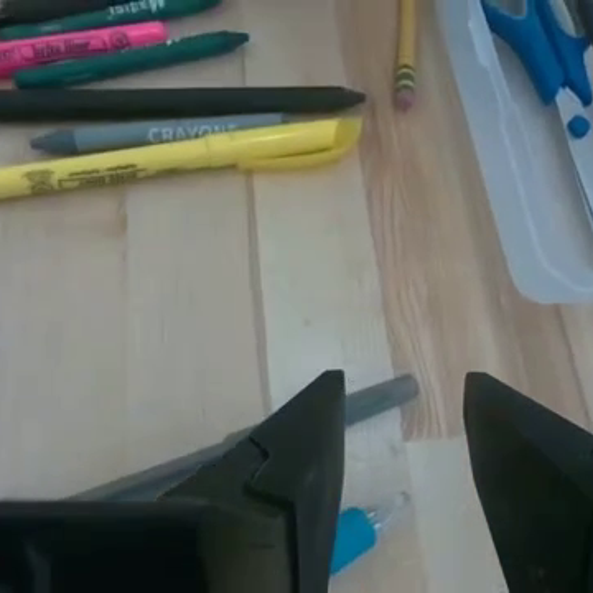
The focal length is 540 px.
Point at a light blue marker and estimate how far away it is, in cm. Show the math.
Position in the image: (358, 536)
Endpoints: (351, 509), (376, 542)
Size in pixels = √((376 − 351)² + (542 − 509)²) = 41 px
Physical size ≈ 1.2 cm
Distance from the camera = focal length × physical size ÷ size in pixels = 540 × 1.2 ÷ 41 = 15.8 cm
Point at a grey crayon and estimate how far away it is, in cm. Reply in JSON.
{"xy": [371, 397], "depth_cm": 18.0}
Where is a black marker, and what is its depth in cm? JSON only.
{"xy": [157, 102], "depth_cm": 19.5}
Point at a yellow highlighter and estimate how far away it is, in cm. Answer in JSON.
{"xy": [165, 160], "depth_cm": 18.5}
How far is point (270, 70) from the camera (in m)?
0.222
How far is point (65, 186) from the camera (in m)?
0.174
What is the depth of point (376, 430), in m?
0.179
